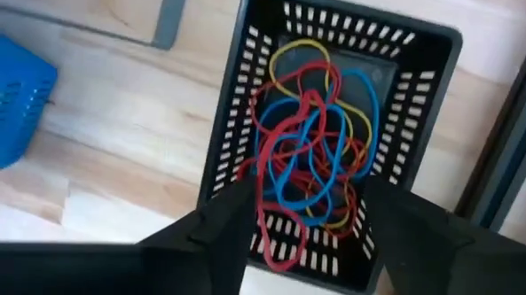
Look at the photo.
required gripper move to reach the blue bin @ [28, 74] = 0.184 meters left; 0.027 meters up; 0.100 meters forward
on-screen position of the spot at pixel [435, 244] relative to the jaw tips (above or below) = below
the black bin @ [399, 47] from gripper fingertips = 0.110 meters
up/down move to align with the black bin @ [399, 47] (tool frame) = 0.046 meters up
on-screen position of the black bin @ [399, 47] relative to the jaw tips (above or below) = above
